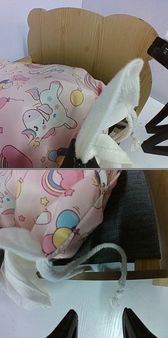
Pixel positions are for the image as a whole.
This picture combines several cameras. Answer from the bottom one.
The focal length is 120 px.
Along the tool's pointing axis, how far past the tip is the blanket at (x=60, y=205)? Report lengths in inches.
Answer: 0.3 inches more.
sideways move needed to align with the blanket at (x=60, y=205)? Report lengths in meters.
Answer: 0.023 meters left.
